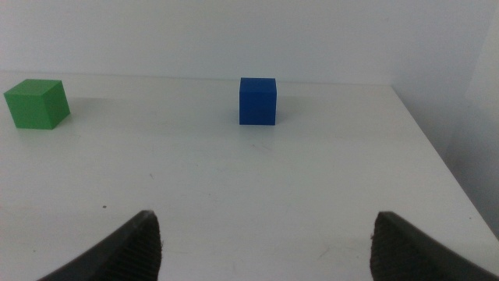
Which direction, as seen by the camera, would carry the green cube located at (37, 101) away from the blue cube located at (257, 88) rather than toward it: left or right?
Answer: left
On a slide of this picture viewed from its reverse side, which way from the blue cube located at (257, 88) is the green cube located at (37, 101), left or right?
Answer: right
